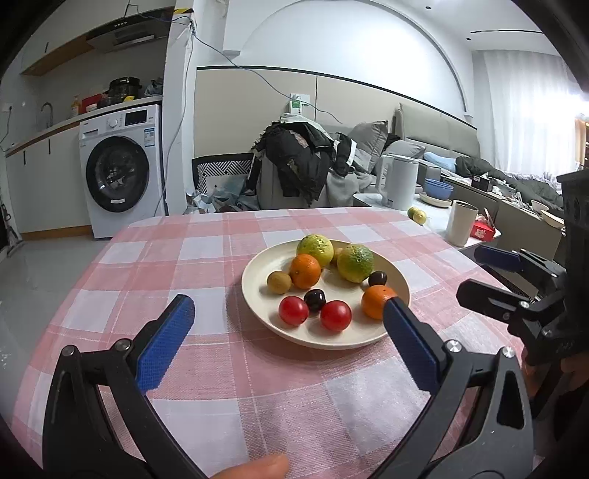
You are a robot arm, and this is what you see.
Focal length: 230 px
### How far apart are point x=204, y=110 and point x=247, y=193 in real space, point to point?
[a] 78 cm
[b] 159 cm
[a]

### Going by depth from the camera, is point x=267, y=362 the nearer one relative to point x=437, y=336?
[a] No
[b] Yes
[a]

### Under 400 cm from the camera, point x=204, y=110?
[a] No
[b] Yes
[b]

### am i right that point x=247, y=193 is further from camera than point x=116, y=139
[a] Yes
[b] No
[a]

